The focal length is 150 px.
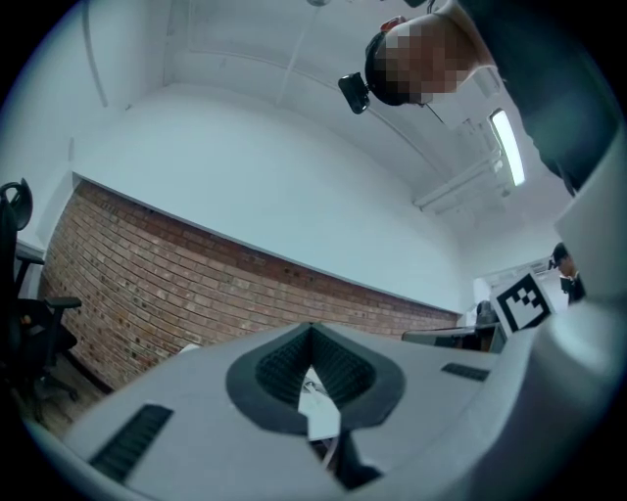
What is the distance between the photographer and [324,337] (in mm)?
89

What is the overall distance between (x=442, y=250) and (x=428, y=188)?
39.08 inches

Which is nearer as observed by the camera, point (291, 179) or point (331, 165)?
point (291, 179)

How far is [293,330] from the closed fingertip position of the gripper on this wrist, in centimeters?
2.5

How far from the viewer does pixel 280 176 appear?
3.342 ft

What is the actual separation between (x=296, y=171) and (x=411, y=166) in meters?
1.701

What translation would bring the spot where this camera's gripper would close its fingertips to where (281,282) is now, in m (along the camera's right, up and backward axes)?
(-0.206, -0.161, -0.848)

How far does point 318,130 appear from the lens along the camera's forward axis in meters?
1.402

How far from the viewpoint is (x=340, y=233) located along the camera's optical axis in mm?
1090

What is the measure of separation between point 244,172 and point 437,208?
9.719 feet

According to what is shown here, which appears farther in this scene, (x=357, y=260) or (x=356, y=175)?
(x=356, y=175)

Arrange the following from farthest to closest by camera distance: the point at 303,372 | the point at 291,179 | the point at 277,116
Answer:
the point at 277,116 > the point at 291,179 > the point at 303,372

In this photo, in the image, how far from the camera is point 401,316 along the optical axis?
1.303 meters

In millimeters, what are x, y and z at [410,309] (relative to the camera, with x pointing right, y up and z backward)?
(1096, -660, -1388)

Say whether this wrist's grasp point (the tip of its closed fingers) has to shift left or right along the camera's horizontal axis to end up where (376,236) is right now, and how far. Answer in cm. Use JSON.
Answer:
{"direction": "right", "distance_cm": 57.3}

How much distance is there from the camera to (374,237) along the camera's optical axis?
123.9 centimetres

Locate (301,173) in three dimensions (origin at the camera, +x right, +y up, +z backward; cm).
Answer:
(-8.2, 61.4, -110.5)

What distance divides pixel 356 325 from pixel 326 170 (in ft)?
4.414

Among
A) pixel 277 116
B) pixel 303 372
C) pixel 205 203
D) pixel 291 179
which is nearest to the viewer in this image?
pixel 303 372

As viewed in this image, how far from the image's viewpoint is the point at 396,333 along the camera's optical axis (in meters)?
1.219

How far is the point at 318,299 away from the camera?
102.5 cm

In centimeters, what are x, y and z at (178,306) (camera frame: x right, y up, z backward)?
(-77.5, -33.2, -66.0)

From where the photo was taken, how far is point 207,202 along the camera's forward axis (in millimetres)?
762

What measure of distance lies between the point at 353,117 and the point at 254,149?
47.73 inches

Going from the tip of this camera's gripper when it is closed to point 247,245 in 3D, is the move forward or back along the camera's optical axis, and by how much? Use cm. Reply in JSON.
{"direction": "forward", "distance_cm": 72.3}

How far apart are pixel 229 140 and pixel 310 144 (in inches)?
29.02

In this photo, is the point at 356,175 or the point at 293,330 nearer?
the point at 293,330
